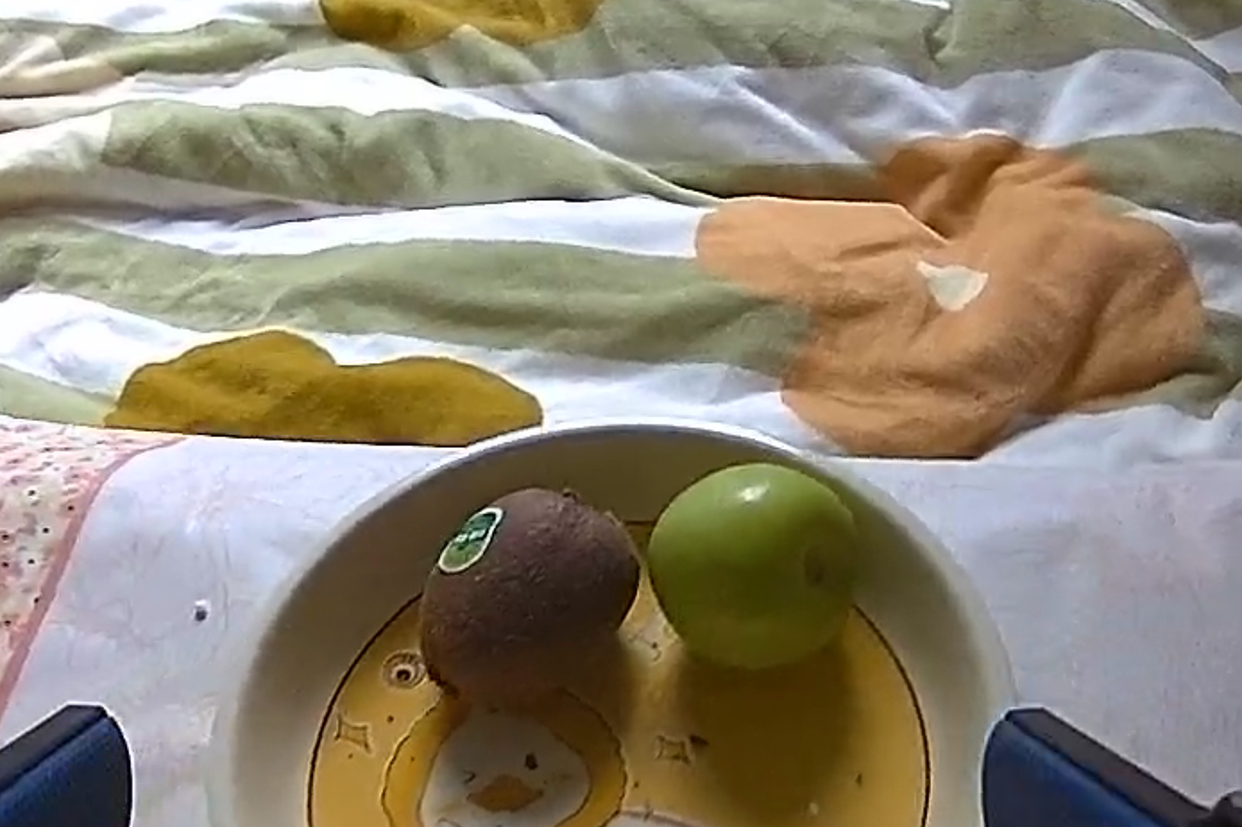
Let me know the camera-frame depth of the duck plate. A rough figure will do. 0.32 m
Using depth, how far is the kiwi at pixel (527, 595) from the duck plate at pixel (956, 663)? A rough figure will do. 0.11 m
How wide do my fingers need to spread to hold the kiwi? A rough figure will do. 0.05 m
